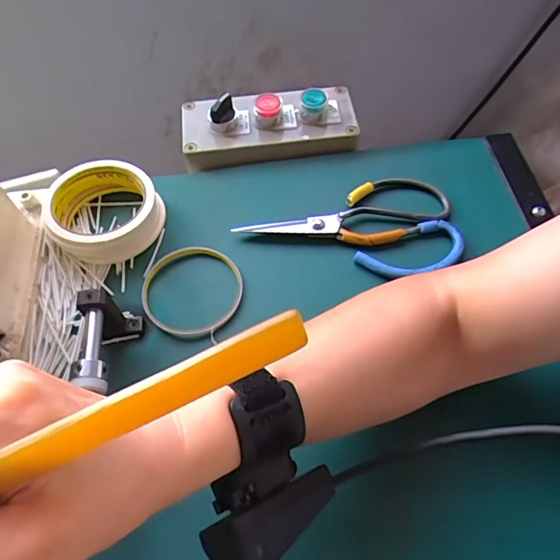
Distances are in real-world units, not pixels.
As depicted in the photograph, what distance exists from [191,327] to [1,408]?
8.78 inches

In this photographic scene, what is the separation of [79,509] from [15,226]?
312 mm

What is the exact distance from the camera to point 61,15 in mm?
987

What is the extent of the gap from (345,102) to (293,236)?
0.170 metres

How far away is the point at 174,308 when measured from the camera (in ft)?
1.244

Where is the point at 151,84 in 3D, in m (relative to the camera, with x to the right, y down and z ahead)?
(-0.299, -0.456, 1.088)

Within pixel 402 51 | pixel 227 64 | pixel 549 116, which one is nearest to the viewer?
pixel 402 51

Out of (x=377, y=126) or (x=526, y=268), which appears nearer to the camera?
(x=526, y=268)

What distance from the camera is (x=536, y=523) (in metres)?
0.294

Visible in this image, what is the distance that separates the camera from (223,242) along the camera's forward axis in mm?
426

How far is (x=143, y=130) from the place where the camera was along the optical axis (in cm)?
126.2

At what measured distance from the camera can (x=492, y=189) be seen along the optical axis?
0.481 meters

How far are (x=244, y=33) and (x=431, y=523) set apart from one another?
80.9 cm

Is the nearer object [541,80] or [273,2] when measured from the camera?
[273,2]

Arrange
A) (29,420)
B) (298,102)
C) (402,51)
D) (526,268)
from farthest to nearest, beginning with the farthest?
(402,51) → (298,102) → (526,268) → (29,420)

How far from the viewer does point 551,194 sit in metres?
1.076

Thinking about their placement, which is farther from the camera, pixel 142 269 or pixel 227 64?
pixel 227 64

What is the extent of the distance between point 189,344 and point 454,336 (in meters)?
0.196

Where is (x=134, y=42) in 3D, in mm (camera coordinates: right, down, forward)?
(-300, -490, 964)

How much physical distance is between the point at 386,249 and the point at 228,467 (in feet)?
0.825

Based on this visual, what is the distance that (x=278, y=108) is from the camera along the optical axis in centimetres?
45.5

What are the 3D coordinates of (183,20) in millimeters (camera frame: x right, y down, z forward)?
(-171, -462, 832)

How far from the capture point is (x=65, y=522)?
0.152 metres
